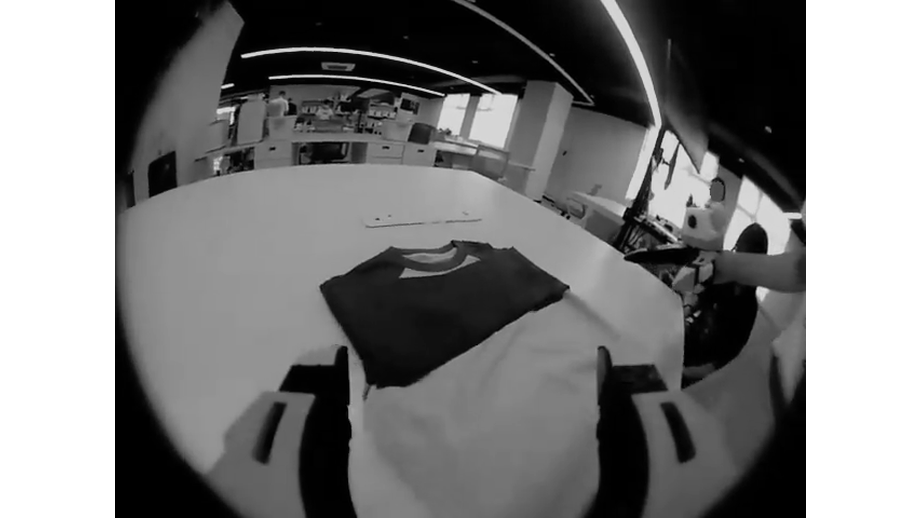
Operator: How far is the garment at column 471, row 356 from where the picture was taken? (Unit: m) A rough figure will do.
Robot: Approx. 0.2 metres
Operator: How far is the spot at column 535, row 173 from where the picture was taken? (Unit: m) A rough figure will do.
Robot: Approx. 4.2 metres
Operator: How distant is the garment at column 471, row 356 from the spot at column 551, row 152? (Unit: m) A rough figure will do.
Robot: Approx. 4.8 metres
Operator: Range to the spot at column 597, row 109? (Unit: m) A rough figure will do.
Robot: Approx. 3.7 metres
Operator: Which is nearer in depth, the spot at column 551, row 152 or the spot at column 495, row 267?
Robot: The spot at column 495, row 267
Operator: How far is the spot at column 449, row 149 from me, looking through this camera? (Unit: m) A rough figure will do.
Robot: Approx. 2.7 metres
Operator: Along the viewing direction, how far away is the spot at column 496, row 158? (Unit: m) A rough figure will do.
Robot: Approx. 2.7 metres
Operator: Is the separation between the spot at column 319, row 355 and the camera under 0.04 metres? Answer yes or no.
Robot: No
